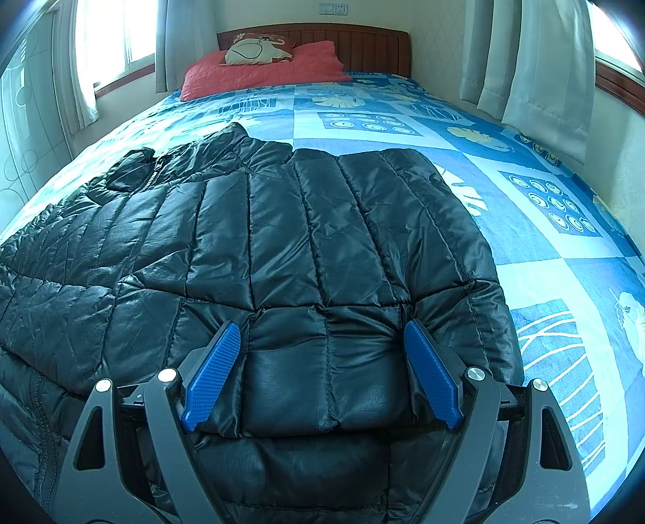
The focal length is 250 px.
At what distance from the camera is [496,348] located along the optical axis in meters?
0.09

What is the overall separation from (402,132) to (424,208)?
0.857 feet

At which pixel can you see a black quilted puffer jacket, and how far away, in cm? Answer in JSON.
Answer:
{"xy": [281, 225], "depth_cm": 15.3}

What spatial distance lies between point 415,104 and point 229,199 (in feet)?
2.21

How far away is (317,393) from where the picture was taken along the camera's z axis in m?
0.09

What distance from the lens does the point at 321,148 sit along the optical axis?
0.28 metres

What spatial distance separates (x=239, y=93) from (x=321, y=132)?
68.0 centimetres

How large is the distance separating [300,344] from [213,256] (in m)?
0.07

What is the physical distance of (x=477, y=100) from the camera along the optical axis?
512mm

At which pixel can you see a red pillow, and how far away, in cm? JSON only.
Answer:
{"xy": [262, 68], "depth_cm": 84.6}

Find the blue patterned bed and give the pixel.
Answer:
(544, 241)

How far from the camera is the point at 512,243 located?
0.17 metres

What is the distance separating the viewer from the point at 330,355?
10.1 cm

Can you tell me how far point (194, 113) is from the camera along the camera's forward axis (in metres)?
0.55

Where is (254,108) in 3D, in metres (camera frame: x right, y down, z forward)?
(-0.159, -0.352, 0.483)

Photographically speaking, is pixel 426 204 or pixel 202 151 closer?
pixel 426 204

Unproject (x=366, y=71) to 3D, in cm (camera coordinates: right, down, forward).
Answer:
(25.4, -109.6, 111.3)

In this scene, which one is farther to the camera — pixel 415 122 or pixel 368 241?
pixel 415 122

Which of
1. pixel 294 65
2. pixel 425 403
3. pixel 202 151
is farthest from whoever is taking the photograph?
pixel 294 65

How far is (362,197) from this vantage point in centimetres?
16.5
